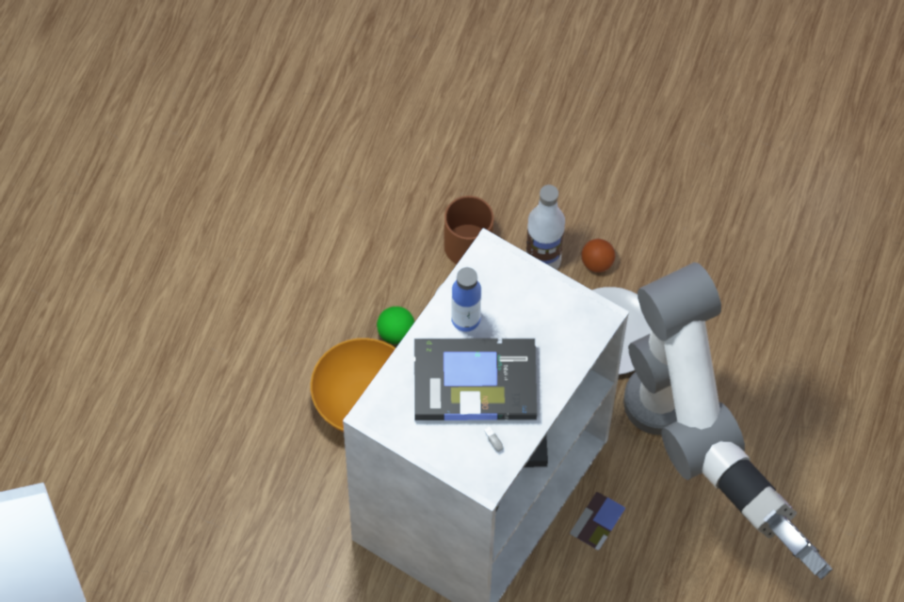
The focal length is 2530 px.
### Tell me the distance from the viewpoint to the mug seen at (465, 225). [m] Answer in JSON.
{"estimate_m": 4.26}

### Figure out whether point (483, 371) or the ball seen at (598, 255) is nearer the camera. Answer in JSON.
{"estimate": "point (483, 371)"}

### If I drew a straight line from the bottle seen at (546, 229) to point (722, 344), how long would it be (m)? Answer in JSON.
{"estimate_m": 0.36}

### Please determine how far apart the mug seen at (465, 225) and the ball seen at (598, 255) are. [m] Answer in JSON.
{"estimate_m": 0.24}

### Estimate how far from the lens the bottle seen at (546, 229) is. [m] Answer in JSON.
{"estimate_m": 4.09}

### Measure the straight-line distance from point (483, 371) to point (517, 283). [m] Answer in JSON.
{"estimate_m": 0.16}

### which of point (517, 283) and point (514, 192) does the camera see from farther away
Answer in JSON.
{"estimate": "point (514, 192)"}

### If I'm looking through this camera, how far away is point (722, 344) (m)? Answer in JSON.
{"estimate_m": 4.17}

